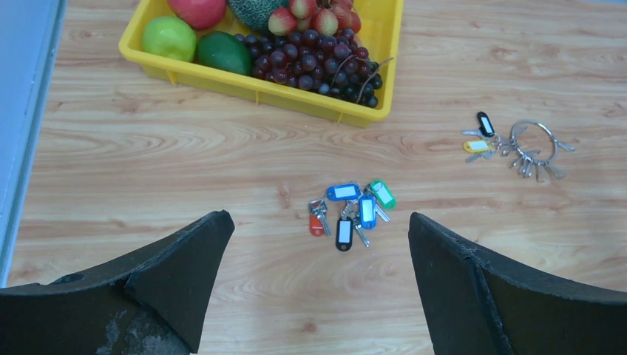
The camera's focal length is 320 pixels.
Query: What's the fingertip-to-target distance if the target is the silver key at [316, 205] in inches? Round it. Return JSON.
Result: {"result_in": 12}
